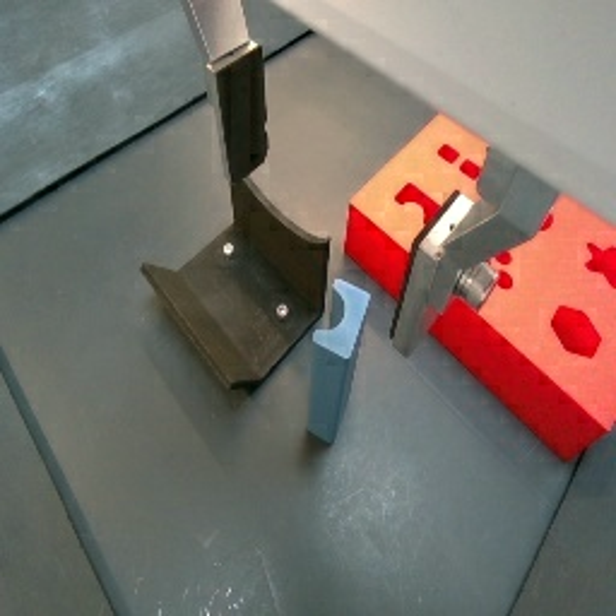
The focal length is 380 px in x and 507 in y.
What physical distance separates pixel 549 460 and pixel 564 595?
0.081 metres

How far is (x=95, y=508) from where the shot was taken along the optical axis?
0.266 metres

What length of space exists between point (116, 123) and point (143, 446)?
0.297 meters

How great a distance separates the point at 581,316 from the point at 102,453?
0.377m

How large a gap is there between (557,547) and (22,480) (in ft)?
1.182

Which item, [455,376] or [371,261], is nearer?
[455,376]

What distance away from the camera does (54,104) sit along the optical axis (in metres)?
0.401

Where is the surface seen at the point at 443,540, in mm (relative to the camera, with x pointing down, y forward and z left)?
(122, 261, -100)

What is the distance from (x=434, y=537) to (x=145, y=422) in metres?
0.225

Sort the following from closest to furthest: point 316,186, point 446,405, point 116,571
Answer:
point 116,571 → point 446,405 → point 316,186

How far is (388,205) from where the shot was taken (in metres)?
0.335

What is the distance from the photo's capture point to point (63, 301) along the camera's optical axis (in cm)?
34.4

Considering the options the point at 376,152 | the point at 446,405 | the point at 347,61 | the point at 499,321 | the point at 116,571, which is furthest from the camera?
the point at 347,61

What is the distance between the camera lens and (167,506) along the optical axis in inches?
10.53

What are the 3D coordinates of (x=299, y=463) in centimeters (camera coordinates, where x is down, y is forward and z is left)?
(8.8, 28.3, 0.1)

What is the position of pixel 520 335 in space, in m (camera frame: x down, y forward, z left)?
(0.015, 0.277, -0.164)

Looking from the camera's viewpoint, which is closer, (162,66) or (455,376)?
(455,376)

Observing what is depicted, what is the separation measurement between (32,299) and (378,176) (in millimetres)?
333

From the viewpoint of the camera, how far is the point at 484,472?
282 mm

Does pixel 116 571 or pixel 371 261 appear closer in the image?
pixel 116 571

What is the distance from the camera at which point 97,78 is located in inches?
16.61

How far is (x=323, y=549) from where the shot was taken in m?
0.257

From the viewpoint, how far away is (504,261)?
0.316 metres
